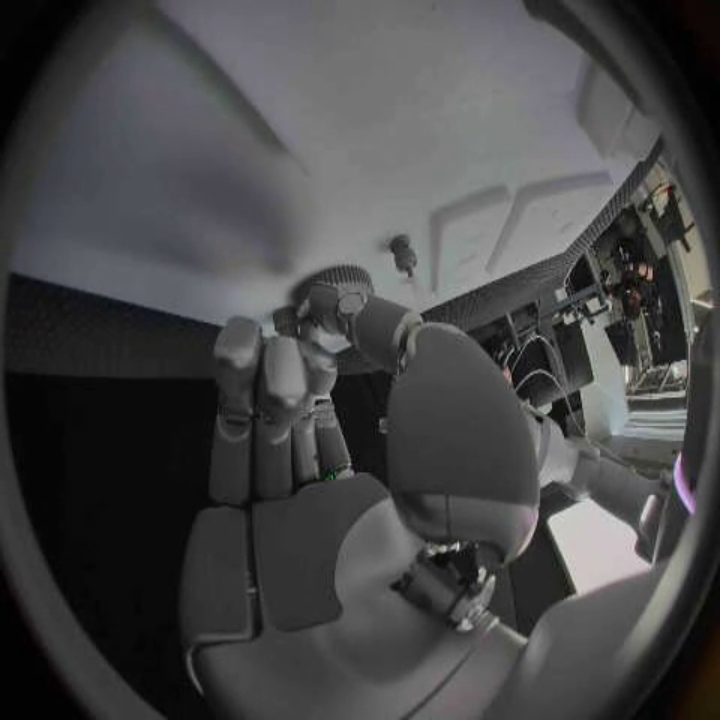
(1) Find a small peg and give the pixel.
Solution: [402, 254]
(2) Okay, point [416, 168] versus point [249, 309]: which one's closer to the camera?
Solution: Point [416, 168]
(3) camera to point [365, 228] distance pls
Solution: About 102 mm
